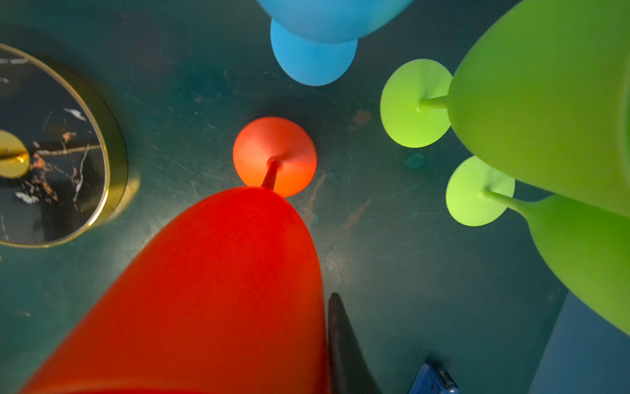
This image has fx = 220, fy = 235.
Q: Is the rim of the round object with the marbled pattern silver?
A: No, its rim is gold.
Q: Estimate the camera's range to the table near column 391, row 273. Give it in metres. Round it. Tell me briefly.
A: Roughly 0.25 m from the viewpoint.
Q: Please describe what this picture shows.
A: The picture shows a close view from above of several colourful stemmed cups on a dark, scuffed surface, with a round, gold-rimmed object bearing a dark marbled pattern at the left.
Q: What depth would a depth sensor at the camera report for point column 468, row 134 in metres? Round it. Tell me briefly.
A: About 0.11 m.
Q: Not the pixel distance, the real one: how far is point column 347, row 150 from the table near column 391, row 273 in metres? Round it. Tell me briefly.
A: 0.14 m
